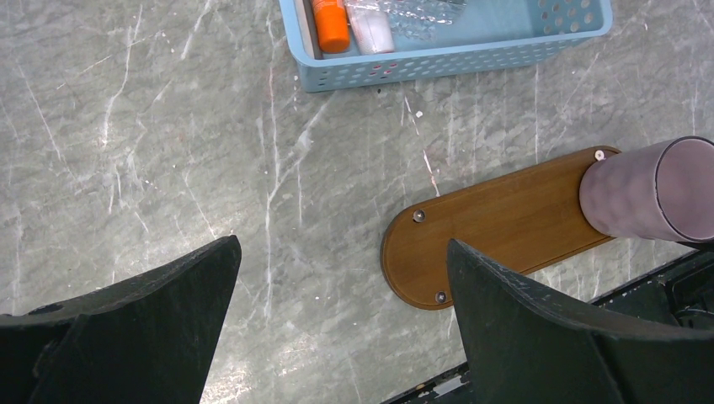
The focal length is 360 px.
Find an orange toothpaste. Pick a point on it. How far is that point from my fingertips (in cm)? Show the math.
Where the fingertips would meet: pixel (341, 247), depth ≈ 14.9 cm
Orange toothpaste: pixel (331, 16), depth ≈ 33.0 cm
Ahead = object depth - fingertip depth = 33.0 - 14.9 = 18.1 cm
Right of the fingertips ≈ -1.7 cm
Down from the fingertips ≈ -18.9 cm
Straight-line distance = √(ahead² + right² + down²) = √(18.1² + (-1.7)² + (-18.9)²) = 26.2 cm
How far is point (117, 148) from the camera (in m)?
0.31
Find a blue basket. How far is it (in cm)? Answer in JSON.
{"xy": [509, 46], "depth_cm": 30.7}
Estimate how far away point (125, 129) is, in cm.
31.3
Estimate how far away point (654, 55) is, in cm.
44.6
